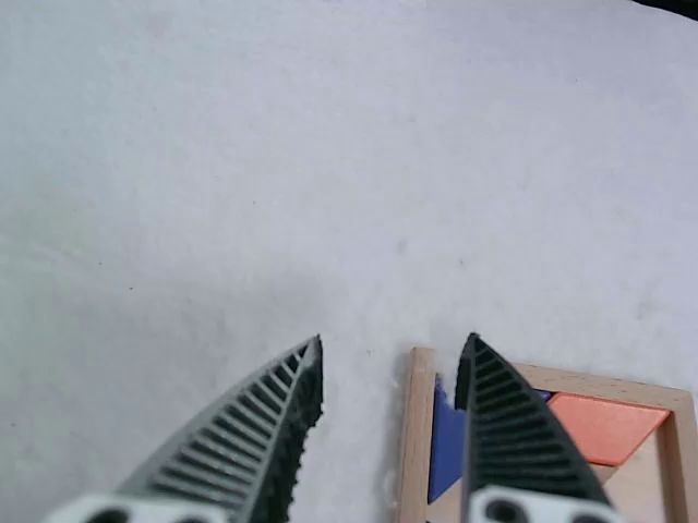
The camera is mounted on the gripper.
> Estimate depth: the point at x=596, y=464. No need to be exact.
18 cm
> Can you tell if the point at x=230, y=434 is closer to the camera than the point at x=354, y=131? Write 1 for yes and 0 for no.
1
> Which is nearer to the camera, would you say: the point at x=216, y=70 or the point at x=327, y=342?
The point at x=327, y=342
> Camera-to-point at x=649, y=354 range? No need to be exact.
20 cm
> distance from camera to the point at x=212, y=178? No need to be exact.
21 cm
